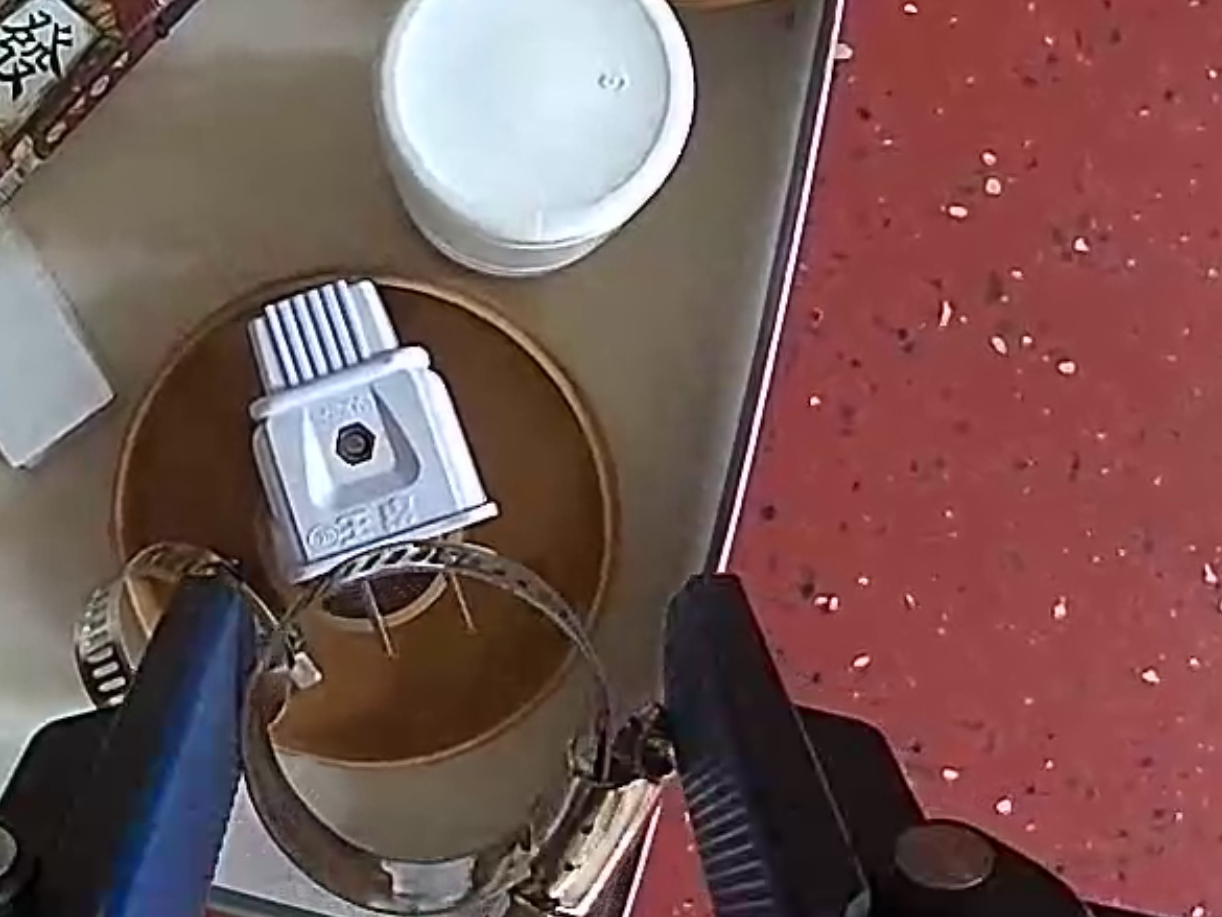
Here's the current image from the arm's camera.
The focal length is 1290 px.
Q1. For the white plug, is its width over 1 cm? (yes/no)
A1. yes

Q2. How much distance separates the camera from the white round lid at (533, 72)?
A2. 15.6 cm

